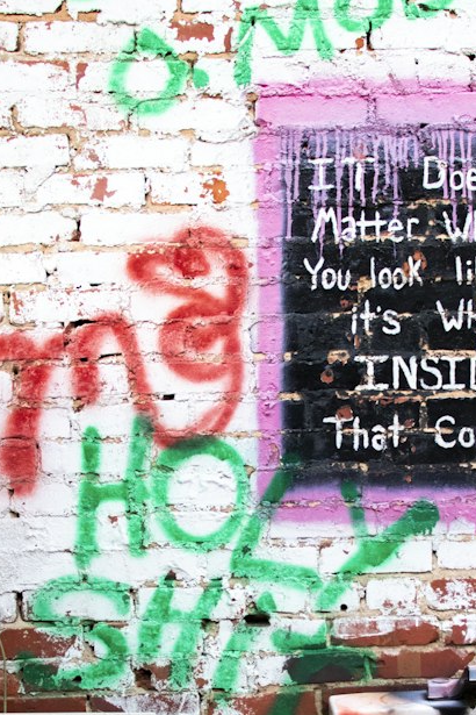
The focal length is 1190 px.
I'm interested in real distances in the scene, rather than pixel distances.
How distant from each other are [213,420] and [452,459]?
540mm

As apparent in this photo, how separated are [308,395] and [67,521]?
60 cm

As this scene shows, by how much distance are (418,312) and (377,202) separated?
26 centimetres

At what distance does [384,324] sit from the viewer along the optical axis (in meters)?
2.66

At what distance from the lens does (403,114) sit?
8.85ft

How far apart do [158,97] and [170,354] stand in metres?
0.56

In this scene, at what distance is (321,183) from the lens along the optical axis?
8.80 ft

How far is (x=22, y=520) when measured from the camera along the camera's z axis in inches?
103

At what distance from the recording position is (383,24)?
2.71 m

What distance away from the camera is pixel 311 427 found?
2.64 meters

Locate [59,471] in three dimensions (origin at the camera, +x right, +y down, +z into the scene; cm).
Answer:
(-39, 25, 262)

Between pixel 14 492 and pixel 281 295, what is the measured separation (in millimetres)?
728

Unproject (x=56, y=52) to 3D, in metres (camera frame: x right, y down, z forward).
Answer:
(-0.39, -0.65, 2.70)

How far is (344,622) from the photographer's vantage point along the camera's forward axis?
260 centimetres

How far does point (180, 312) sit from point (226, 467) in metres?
0.36

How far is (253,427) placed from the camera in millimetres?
2629

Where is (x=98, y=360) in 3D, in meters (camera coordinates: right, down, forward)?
(-0.31, 0.01, 2.64)

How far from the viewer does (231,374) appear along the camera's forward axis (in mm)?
2640
